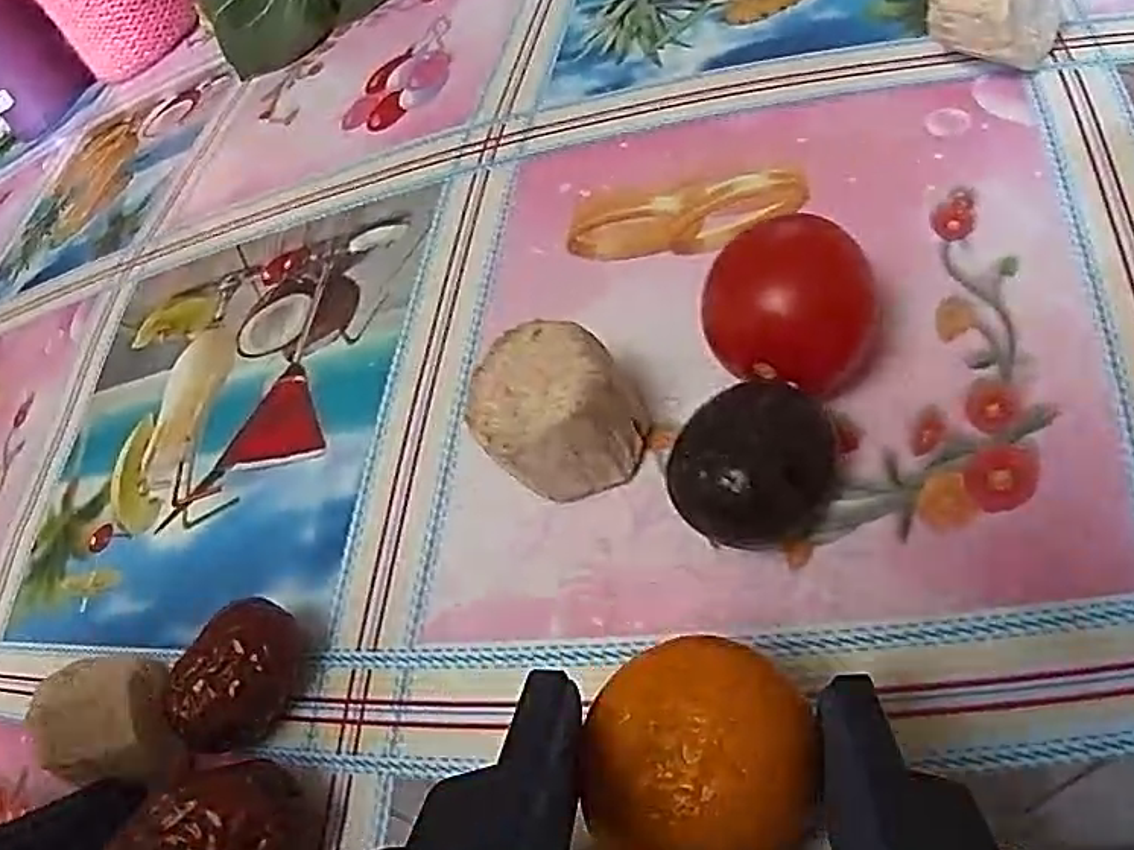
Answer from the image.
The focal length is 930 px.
Could the gripper sweep through the whole right half of the photo and hit the dark plum?
yes
Which side should I shove the dark plum from, left or right, so it slides out of the frame across the closer side edge?
left
Hit the red tomato at pixel column 792, row 300 from its left side, as seen in the image: would it move toward the picture's middle?
no
